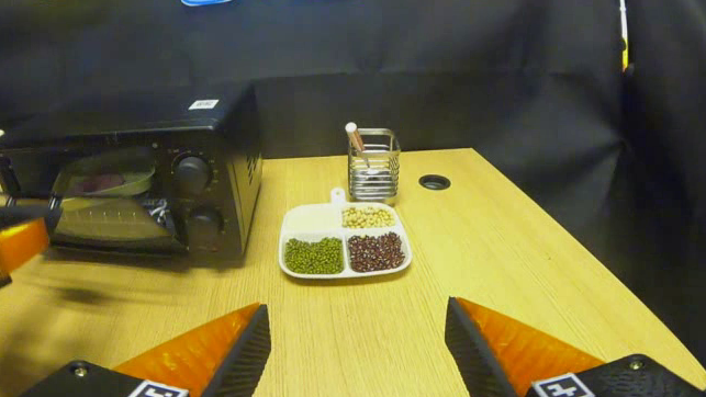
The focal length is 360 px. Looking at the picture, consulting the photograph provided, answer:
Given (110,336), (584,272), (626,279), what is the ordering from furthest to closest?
(626,279) > (584,272) > (110,336)

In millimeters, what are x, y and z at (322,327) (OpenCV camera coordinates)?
(-28, 138, 311)

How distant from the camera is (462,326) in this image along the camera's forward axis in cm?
12.3

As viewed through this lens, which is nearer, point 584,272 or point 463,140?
point 584,272

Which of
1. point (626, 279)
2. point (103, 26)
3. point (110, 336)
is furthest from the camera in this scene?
point (626, 279)

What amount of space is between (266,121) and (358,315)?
1.341 feet

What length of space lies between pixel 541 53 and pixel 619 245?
21.32 inches

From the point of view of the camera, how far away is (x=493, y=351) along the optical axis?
0.101 meters

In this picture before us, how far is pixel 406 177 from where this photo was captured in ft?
1.881

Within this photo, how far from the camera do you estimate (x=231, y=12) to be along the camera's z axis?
0.477 m

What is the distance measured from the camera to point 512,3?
1.706 feet

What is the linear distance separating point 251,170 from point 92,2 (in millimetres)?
492

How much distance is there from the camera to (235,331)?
12.1 centimetres

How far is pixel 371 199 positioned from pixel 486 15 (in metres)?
0.436

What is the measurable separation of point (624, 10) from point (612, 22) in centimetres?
6.3

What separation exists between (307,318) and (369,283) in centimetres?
8.0

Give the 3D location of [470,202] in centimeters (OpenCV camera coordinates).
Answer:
(17.2, 0.9, 49.8)

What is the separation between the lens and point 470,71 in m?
0.576

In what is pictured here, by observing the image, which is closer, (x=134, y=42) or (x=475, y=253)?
(x=475, y=253)

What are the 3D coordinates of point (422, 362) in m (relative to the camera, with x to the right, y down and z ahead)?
(0.058, 0.159, 0.265)

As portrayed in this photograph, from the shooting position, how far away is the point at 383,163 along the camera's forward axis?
479 mm

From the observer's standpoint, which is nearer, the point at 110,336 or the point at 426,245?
the point at 110,336

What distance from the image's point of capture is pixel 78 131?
11.80 inches
